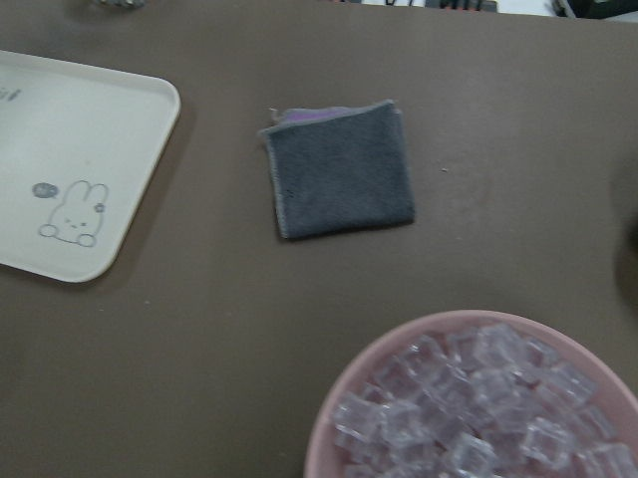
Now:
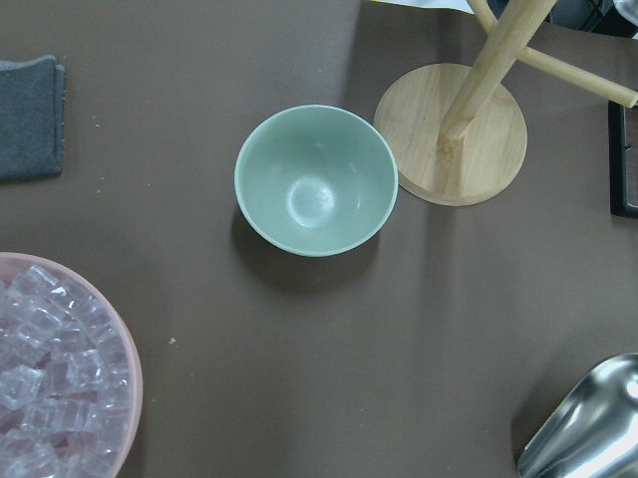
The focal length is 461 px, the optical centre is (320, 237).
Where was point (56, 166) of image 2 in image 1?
[414, 212]
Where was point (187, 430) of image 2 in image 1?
out of view
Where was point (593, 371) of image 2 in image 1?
out of view
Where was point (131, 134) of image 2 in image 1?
[481, 178]
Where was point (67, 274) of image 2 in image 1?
[553, 335]
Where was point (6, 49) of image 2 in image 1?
[336, 95]
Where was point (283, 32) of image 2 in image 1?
[622, 67]
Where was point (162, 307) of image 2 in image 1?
hidden
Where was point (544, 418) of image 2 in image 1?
out of view
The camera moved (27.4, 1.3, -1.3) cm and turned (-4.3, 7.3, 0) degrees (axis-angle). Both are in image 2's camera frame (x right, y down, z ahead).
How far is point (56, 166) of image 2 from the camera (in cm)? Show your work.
Match in image 1: (414, 212)
Lens distortion: small
With the camera's turn undone = (414, 212) rotated by (4.3, -7.3, 0) degrees = (354, 178)
Shift in x = 354 - 56 = 298 px
Pixels from centre = 354 - 320 = 34 px
Depth = (focal length * move right - pixels from centre * move ahead) / shift = (461 * 27.4 - 34 * (-1.3)) / 298 = (12631.4 - (-44.2)) / 298 = 12675.6 / 298 = 42.5 cm
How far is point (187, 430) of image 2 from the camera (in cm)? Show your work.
Match in image 1: out of view, so can't triangulate
Depth ~ 37.4 cm
